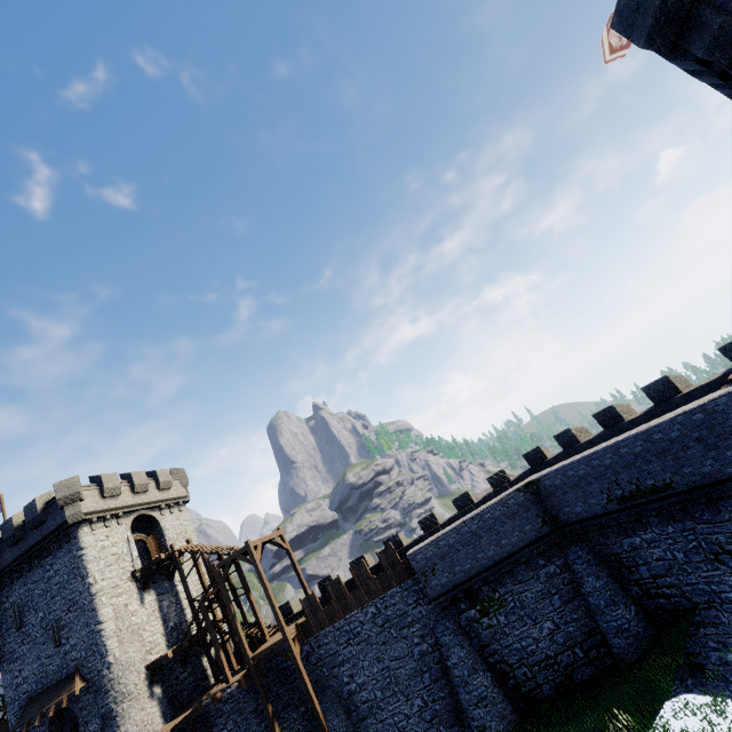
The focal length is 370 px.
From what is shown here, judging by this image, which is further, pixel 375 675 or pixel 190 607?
pixel 190 607

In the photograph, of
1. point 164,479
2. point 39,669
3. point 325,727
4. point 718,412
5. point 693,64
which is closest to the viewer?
point 693,64

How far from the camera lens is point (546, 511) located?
64.5ft

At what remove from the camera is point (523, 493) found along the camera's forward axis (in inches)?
794

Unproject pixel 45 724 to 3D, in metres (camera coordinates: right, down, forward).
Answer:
(-20.42, 22.82, 23.30)

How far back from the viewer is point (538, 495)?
782 inches

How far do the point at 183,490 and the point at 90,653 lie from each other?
13.4 meters

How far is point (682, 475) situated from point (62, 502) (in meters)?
35.8

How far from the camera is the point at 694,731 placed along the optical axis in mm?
13461

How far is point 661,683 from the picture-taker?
42.7 feet

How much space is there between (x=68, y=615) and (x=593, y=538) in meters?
32.9

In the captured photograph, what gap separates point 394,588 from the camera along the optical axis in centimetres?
2178

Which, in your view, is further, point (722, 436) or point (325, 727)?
point (325, 727)

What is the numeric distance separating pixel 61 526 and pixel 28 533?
10.6 feet

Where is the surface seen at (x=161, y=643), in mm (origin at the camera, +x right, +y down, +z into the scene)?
(-14329, 19466, 25688)

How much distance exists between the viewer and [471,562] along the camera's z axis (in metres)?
20.3

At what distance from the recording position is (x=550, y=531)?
19406 mm

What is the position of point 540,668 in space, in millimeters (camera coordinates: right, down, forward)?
(8965, 15550, 18812)

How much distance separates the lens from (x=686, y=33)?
349 inches

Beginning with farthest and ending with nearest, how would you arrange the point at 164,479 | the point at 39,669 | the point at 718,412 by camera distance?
the point at 164,479 > the point at 39,669 > the point at 718,412

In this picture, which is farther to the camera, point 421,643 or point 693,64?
point 421,643

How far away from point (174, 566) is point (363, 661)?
1708 centimetres

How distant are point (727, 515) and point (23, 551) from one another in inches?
1606
